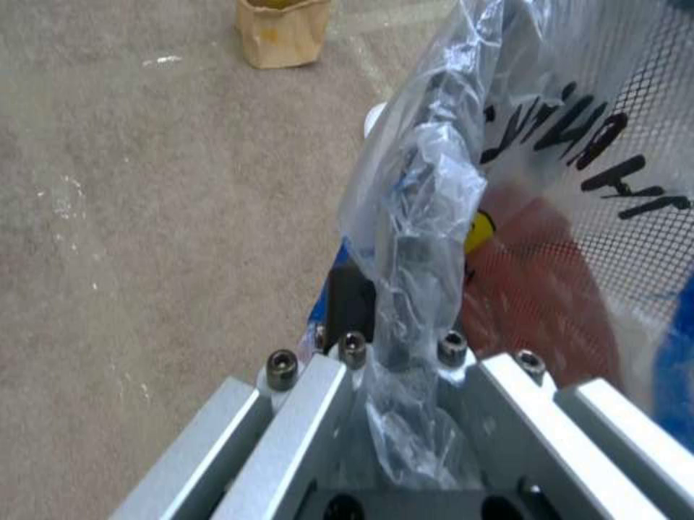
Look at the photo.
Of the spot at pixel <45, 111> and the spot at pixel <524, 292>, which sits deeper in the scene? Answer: The spot at pixel <45, 111>.
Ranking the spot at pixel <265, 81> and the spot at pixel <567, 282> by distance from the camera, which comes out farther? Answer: The spot at pixel <265, 81>.
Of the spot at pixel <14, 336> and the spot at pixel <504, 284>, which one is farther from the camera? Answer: The spot at pixel <14, 336>.
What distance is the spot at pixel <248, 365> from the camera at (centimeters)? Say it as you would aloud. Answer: Forty-four centimetres.
